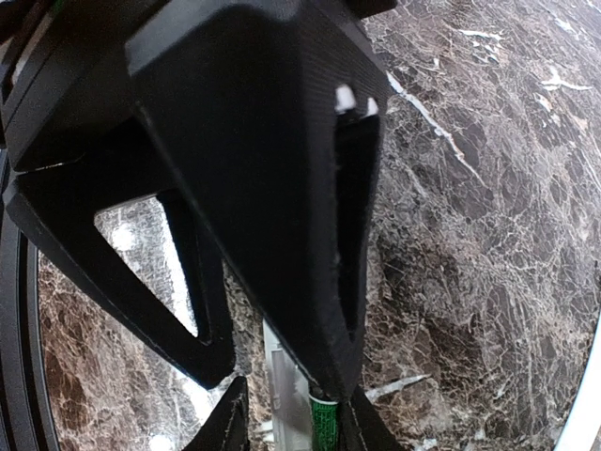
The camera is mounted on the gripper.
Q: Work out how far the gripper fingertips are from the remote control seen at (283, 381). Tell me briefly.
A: The remote control seen at (283, 381) is 0.3in away.
